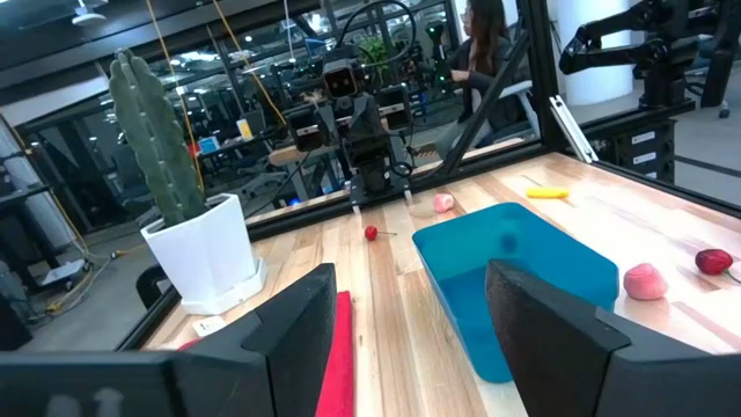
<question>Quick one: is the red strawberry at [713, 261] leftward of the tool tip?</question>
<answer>no</answer>
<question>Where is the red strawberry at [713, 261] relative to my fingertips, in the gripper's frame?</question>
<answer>right: 0.295 m, then down: 0.100 m, then forward: 0.204 m</answer>
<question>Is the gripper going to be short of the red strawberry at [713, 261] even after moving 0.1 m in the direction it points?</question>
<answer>yes</answer>
